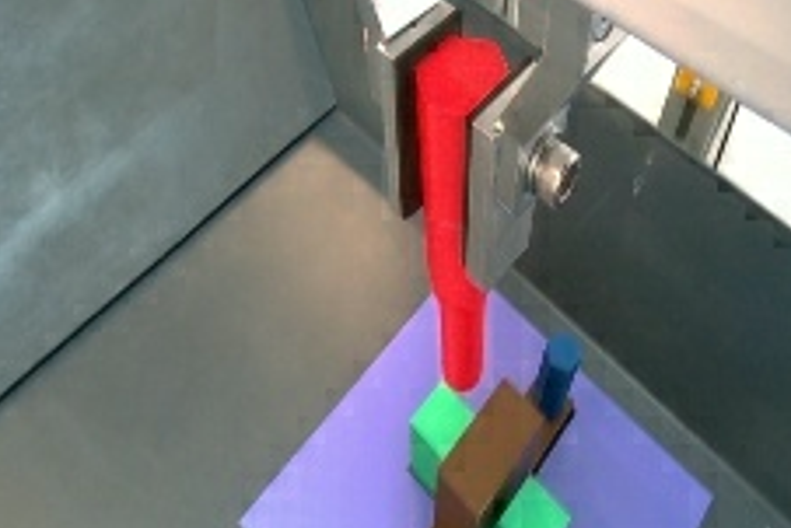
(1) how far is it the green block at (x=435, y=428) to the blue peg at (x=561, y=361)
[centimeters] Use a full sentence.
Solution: From the green block at (x=435, y=428) to the blue peg at (x=561, y=361) it is 8.5 cm.
